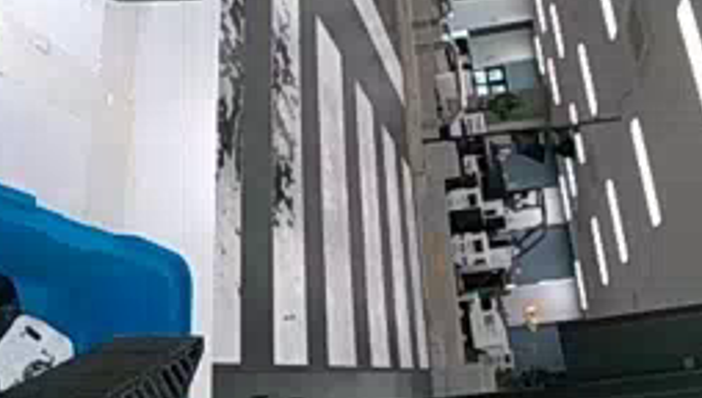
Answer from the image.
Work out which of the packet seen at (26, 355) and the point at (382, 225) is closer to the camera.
The packet seen at (26, 355) is the nearer one.
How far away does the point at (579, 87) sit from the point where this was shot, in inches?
247.8 in from the camera.
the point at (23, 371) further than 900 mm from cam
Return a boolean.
false
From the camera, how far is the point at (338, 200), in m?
Around 3.963 m.
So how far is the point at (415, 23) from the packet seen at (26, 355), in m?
About 6.874 m.
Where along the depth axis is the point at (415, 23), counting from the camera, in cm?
The point at (415, 23) sits about 684.0 cm away.
